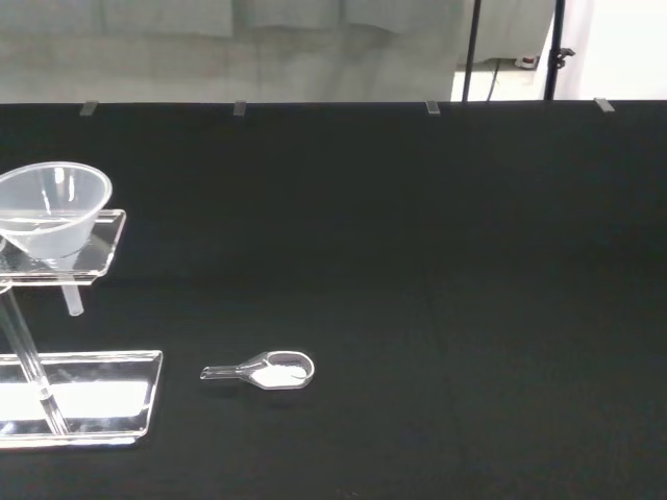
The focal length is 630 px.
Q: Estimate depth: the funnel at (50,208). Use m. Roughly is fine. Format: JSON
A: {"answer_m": 0.49}
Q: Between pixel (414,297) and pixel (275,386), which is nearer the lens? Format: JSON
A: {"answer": "pixel (275,386)"}
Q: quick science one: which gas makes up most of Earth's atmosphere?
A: Nitrogen
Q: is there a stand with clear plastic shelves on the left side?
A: Yes, on the left
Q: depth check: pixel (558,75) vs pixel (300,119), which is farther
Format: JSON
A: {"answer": "pixel (558,75)"}
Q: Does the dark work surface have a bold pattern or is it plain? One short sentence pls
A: It's a plain black surface with no bold pattern.
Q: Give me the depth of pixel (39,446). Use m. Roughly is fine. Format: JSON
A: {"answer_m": 0.54}
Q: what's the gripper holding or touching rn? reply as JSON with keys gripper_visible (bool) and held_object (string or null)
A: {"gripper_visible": false, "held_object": null}
